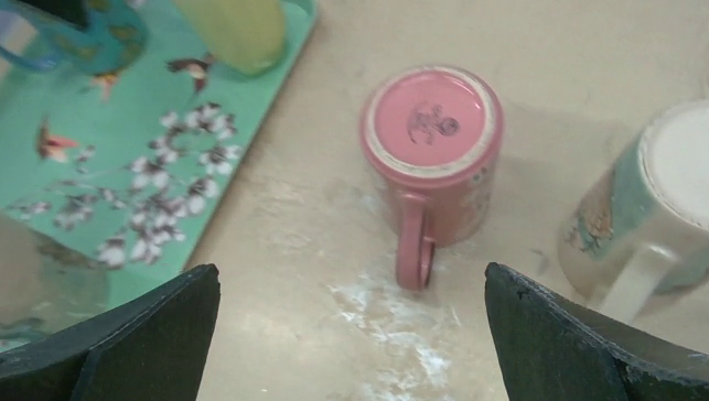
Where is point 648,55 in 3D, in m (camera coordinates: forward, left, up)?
(0.406, -0.249, 0.122)

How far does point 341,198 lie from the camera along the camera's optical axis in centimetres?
40.3

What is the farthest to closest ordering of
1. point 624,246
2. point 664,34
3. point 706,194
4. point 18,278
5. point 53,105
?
point 53,105 > point 664,34 > point 18,278 > point 624,246 > point 706,194

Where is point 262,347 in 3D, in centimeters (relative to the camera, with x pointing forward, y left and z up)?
(36.5, 7.1, -11.4)

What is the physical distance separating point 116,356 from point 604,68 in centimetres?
43.5

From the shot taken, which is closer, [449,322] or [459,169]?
[459,169]

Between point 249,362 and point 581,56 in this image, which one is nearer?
point 249,362

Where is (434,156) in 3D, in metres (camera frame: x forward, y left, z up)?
(0.277, -0.046, 0.025)

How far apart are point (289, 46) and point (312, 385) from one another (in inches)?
12.35

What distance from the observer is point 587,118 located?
393 mm

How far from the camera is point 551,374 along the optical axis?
0.101 meters

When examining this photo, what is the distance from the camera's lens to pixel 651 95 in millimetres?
391

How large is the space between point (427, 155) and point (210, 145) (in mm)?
243

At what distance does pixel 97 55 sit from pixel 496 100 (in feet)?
1.306

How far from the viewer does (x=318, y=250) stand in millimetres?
388

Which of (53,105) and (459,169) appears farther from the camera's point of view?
(53,105)

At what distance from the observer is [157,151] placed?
451mm

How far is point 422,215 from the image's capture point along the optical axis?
29.1 cm

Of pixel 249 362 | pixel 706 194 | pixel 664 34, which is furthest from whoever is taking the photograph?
pixel 664 34

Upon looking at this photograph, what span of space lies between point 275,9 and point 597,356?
1.318 feet

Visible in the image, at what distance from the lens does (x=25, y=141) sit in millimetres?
487

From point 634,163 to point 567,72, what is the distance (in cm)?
20.6

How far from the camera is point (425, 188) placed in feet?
0.900
